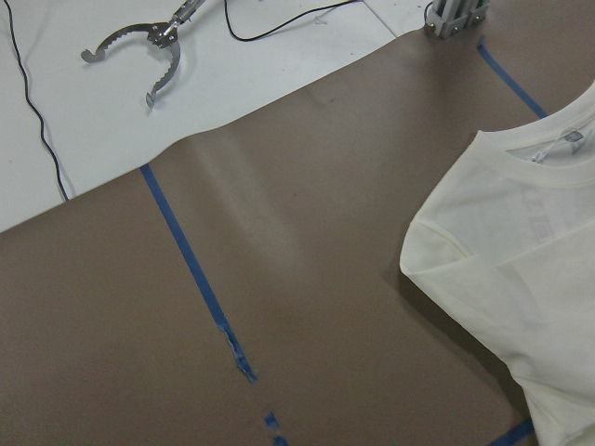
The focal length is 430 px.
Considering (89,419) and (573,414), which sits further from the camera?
(89,419)

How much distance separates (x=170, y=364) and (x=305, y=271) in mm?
146

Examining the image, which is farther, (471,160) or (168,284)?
(471,160)

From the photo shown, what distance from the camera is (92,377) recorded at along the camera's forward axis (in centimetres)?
37.9

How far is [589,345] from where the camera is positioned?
0.370 m

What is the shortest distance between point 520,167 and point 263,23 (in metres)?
0.447

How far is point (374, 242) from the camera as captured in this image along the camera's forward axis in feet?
1.370

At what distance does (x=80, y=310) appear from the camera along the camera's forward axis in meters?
0.402

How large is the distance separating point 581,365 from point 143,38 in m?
0.701

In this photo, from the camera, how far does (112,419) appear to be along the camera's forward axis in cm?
36.5

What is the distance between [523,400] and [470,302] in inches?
3.50

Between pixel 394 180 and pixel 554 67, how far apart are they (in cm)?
24.0

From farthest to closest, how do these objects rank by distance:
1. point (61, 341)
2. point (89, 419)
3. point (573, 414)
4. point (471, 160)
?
point (471, 160) → point (61, 341) → point (89, 419) → point (573, 414)

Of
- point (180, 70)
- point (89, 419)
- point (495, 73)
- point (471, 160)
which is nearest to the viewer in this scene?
point (89, 419)

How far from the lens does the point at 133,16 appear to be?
0.692 m

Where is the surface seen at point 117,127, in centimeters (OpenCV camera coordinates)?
(-25.3, -13.7, 60.7)

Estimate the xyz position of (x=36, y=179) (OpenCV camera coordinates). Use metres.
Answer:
(-0.351, -0.061, 0.580)

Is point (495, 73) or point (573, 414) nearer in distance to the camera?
point (573, 414)

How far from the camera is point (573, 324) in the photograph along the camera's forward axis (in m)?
0.379

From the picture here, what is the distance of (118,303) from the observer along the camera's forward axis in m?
0.404

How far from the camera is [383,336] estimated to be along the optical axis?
1.256 feet

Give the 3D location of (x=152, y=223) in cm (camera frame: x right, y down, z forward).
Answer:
(-14.6, -0.2, 43.4)

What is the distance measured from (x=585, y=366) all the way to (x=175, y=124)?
546 millimetres
